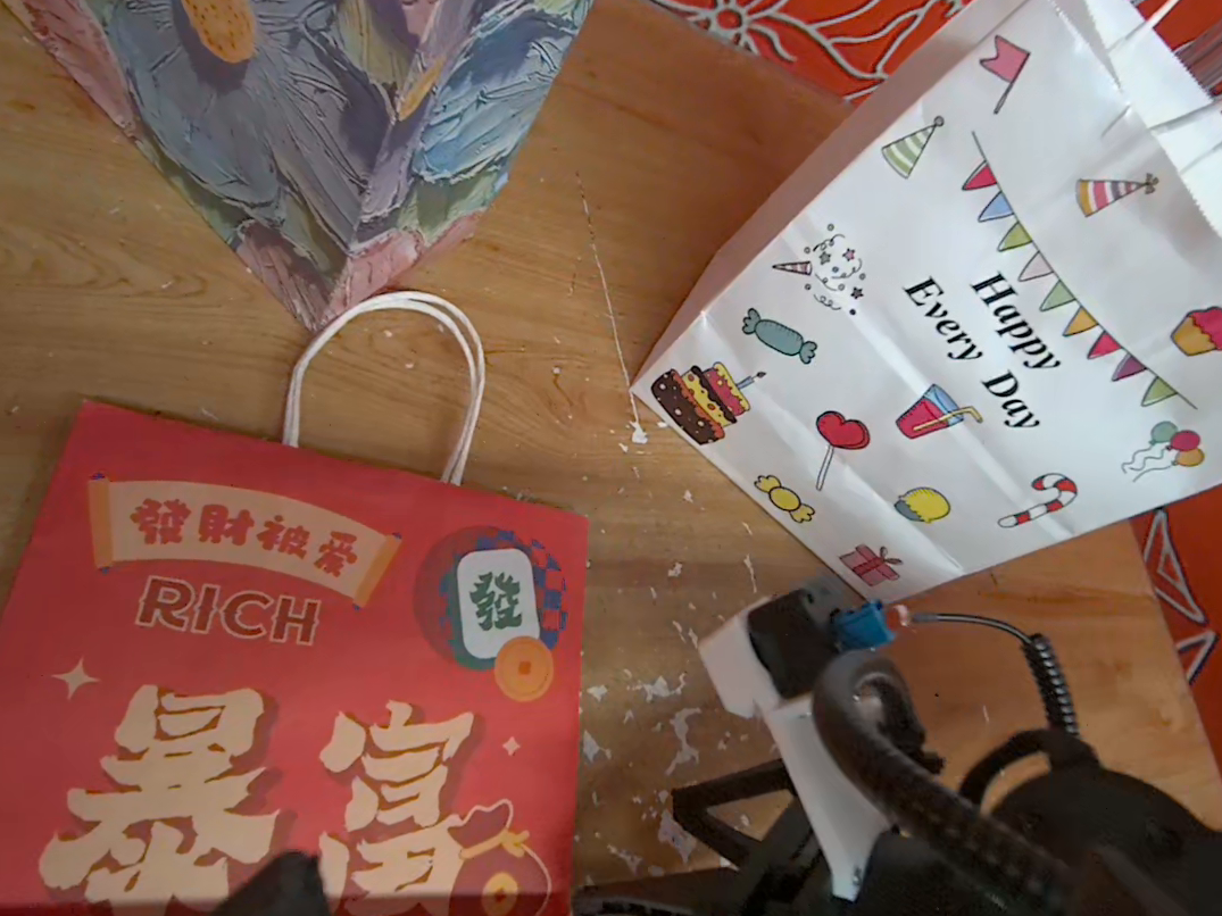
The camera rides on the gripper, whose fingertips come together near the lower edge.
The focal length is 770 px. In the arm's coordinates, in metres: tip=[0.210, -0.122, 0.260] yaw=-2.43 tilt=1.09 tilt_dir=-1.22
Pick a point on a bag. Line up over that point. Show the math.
Bag: pixel (1002, 336)
Going straight down, the gripper lands at: (318, 902)
Gap right in the picture ~ 0.212 m
Gap up in the picture ~ 0.209 m
Picture right, in the arm's axes = (cos(yaw), sin(yaw)) = (cos(-2.43), sin(-2.43)) = (-0.757, -0.653)
Picture up, in the arm's axes = (-sin(yaw), cos(yaw)) = (0.653, -0.757)
Move = gap right * picture right + gap up * picture up = 0.212 * (-0.757, -0.653) + 0.209 * (0.653, -0.757) = (-0.024, -0.297) m
New position = tip + move = (0.210, -0.122) + (-0.024, -0.297) = (0.186, -0.419) m
Distance to move = sqrt((-0.024)**2 + (-0.297)**2) = 0.298 m
Lined up before moving (within 0.02 m)? 0.298 >= 0.02, so no
